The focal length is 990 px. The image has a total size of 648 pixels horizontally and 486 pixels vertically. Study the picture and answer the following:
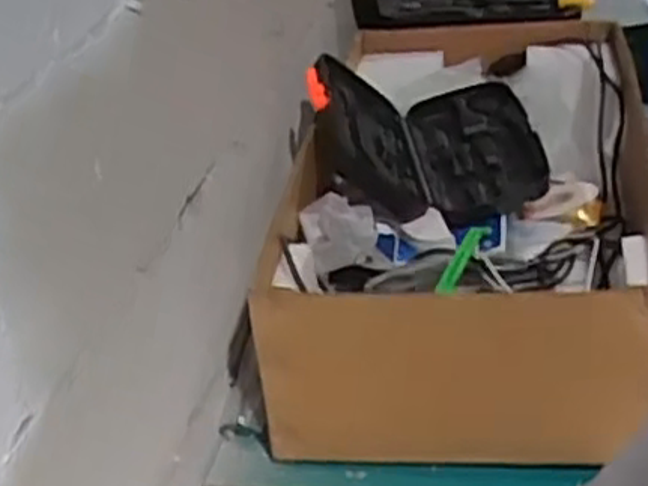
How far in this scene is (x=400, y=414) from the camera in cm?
91.8

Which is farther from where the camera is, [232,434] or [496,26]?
[496,26]

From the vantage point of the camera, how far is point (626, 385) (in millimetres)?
880

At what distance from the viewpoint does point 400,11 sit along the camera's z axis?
1.459 metres

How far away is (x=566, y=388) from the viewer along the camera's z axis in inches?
35.02

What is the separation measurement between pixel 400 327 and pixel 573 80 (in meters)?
0.591

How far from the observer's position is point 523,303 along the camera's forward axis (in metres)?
0.827

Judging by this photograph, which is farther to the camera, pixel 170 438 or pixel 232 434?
pixel 232 434

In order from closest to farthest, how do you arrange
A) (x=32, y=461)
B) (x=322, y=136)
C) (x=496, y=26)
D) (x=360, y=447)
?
(x=32, y=461)
(x=360, y=447)
(x=322, y=136)
(x=496, y=26)

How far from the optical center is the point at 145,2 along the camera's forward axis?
2.600 ft

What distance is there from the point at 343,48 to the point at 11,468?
732mm

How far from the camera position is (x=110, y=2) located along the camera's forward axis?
0.772m

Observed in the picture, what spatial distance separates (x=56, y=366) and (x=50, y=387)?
0.018 m

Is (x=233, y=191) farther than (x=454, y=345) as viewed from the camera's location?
Yes

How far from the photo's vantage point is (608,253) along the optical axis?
1028 mm

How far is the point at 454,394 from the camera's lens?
2.952 ft

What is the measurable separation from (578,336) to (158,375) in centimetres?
37.2

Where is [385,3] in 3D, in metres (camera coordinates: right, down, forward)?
(0.093, -0.355, 1.491)

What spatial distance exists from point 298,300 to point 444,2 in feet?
2.408

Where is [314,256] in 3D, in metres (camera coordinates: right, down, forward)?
(-0.009, 0.014, 1.048)

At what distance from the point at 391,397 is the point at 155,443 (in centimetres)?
21.6

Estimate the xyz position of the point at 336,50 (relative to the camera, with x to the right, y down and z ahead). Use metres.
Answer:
(0.016, -0.235, 1.231)

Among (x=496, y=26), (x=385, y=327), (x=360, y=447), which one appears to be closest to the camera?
(x=385, y=327)
